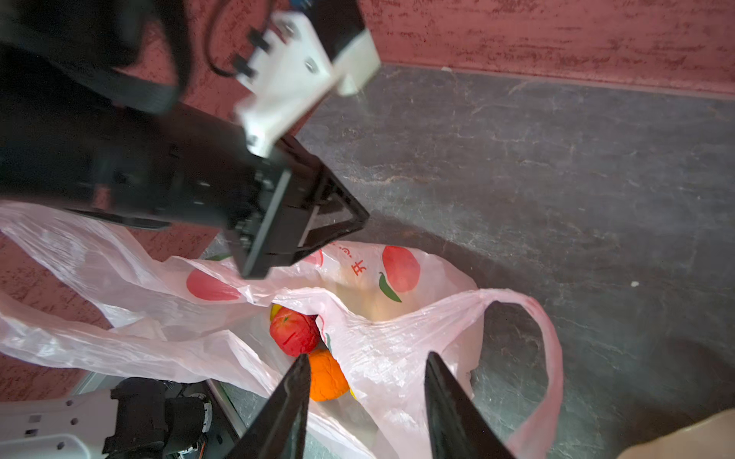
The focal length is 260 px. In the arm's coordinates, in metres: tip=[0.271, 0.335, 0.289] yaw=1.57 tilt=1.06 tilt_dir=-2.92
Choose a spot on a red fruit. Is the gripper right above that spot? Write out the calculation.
Red fruit: at (294, 332)
Where the gripper would land: (417, 380)
Error right in the image ≈ -0.178 m
Error up in the image ≈ 0.060 m
Image right, in the arm's axes = (cos(yaw), sin(yaw)) = (cos(1.57), sin(1.57)) = (0.001, 1.000)
Image up, in the arm's axes = (-sin(yaw), cos(yaw)) = (-1.000, 0.001)
Move = error right × image right + error up × image up = -0.178 × (0.001, 1.000) + 0.060 × (-1.000, 0.001) = (-0.060, -0.178) m
Target = tip + move = (0.271, 0.335) + (-0.060, -0.178) = (0.211, 0.157) m
Length of the move = √((-0.060)² + (-0.178)²) = 0.188 m
Lined up (within 0.02 m)? 0.188 ≥ 0.02, so no
